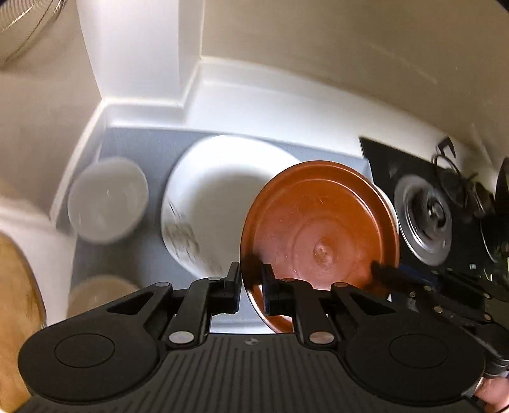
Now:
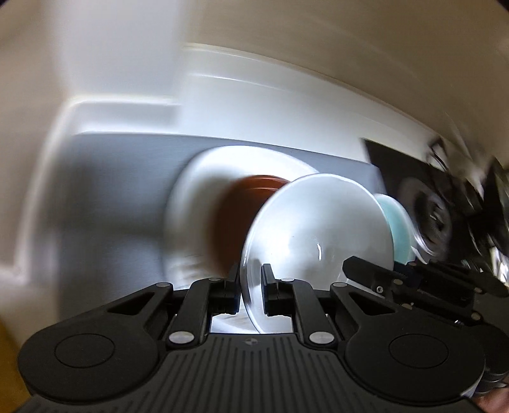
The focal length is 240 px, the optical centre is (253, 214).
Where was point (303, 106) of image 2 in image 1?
[303, 108]
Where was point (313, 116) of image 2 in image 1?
[312, 116]
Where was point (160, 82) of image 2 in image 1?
[172, 89]
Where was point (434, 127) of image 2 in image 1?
[444, 129]
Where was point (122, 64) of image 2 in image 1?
[142, 74]
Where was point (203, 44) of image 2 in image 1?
[213, 56]
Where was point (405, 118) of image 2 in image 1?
[409, 118]
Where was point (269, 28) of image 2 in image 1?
[268, 39]
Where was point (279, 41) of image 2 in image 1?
[278, 50]
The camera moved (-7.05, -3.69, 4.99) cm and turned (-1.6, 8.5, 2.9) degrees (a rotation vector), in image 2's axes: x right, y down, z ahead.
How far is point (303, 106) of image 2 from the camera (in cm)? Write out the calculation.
Same point in image 1: (303, 108)
Lens distortion: too large to triangulate
Estimated depth ≈ 41.8 cm
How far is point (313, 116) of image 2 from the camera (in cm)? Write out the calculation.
Same point in image 1: (312, 116)
Lens distortion: too large to triangulate
Estimated depth ≈ 41.7 cm
